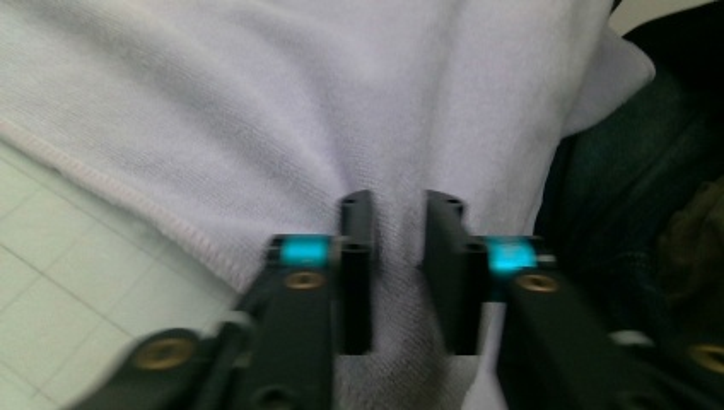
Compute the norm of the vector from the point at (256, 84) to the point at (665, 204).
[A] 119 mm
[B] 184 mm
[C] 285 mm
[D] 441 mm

C

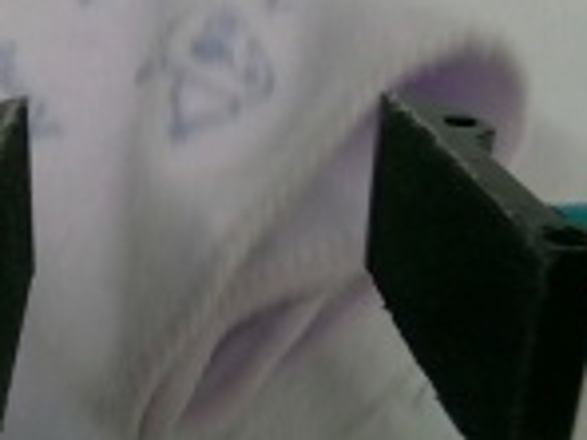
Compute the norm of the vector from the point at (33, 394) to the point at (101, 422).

15 mm.

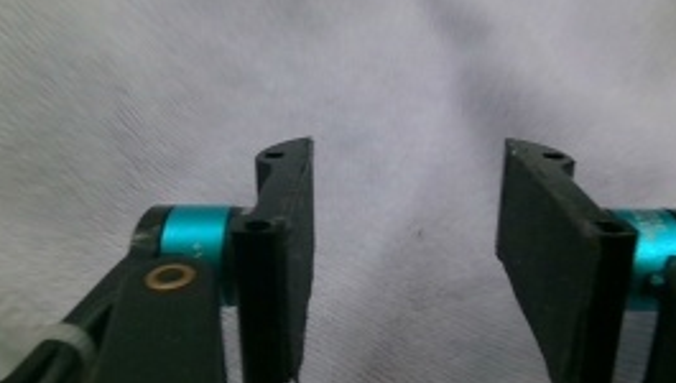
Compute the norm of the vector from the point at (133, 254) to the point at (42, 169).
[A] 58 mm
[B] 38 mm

A

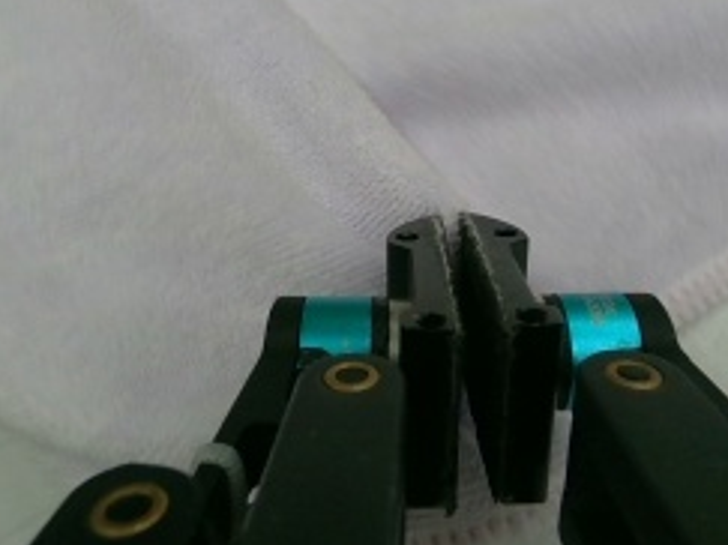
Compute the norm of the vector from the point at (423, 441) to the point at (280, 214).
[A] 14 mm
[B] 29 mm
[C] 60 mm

C

